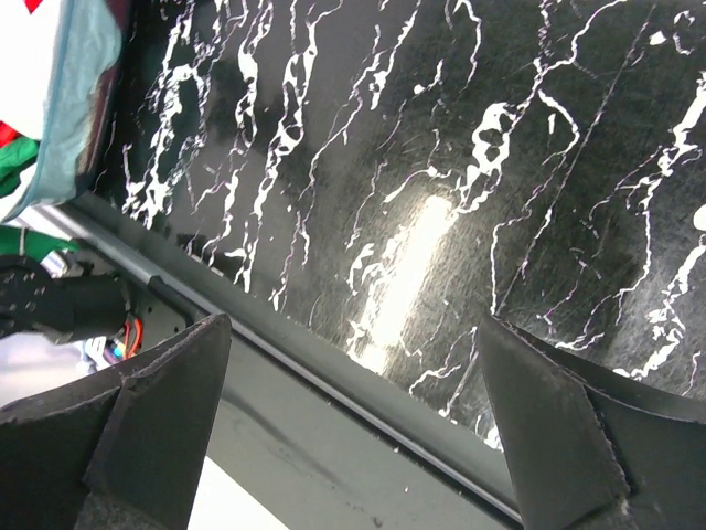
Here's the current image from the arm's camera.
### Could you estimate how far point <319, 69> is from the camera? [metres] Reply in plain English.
From where the picture was taken, point <319, 69> is about 0.329 m away.

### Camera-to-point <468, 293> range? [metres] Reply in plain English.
The z-distance from the camera to point <468, 293> is 0.284 m.

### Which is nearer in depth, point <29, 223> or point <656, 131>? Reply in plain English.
Of point <29, 223> and point <656, 131>, the lower depth value goes to point <656, 131>.

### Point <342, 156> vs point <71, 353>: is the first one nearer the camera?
yes

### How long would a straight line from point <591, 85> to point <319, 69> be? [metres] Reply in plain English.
The straight-line distance between point <591, 85> and point <319, 69> is 0.190 m.

